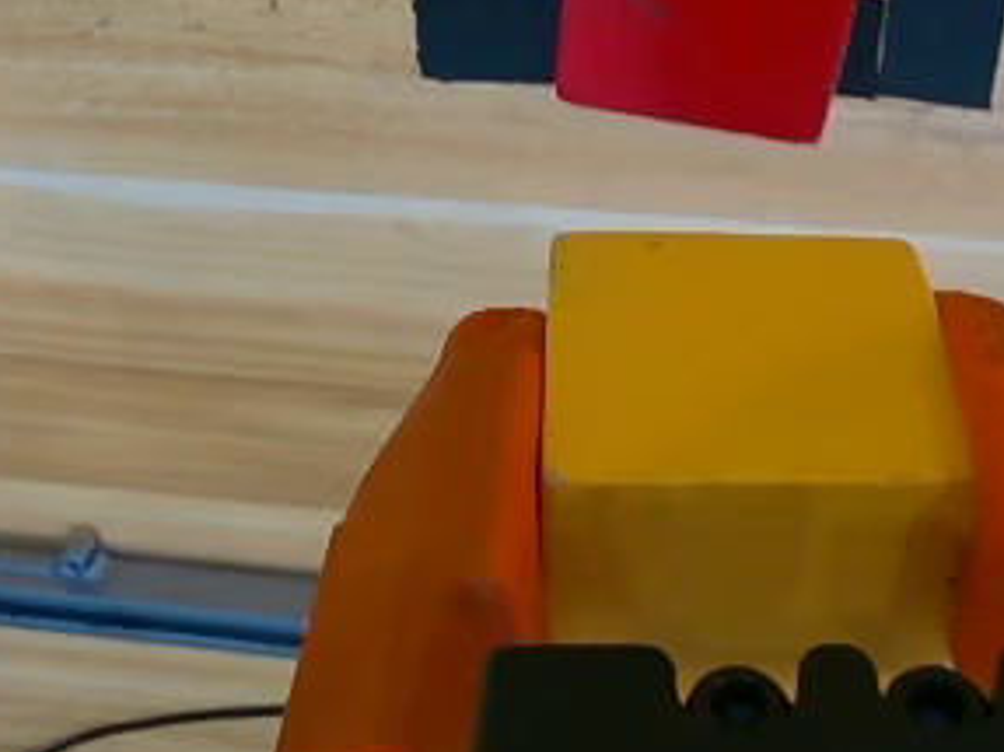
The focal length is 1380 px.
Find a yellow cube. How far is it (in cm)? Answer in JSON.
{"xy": [757, 452], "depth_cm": 12.2}
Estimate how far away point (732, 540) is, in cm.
12.3
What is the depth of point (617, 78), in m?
0.198
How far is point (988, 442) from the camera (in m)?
0.122
